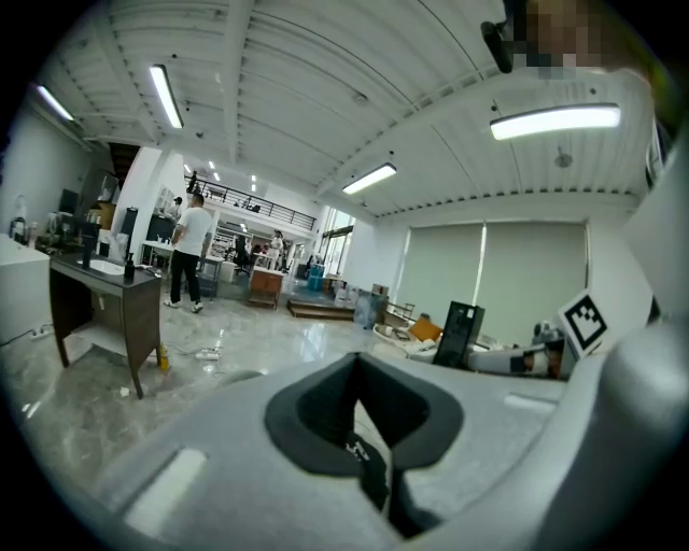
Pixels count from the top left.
Distance from camera: which is greater, the spot at pixel (387, 250) or the spot at pixel (351, 347)?
Options: the spot at pixel (351, 347) | the spot at pixel (387, 250)
the spot at pixel (387, 250)
distance from camera to the spot at pixel (328, 321)?
Options: 1.60 m | 3.21 m
3.21 m
Now find how far the spot at pixel (500, 244) is from the spot at pixel (436, 181).
Options: 6.57 m | 3.17 m | 1.53 m | 13.61 m
1.53 m
Which has more distance from the camera: the spot at pixel (444, 299) or the spot at pixel (500, 244)?
Options: the spot at pixel (500, 244) | the spot at pixel (444, 299)
the spot at pixel (444, 299)
Range to the spot at pixel (338, 312)?
Options: 3.61 m | 2.48 m
3.61 m
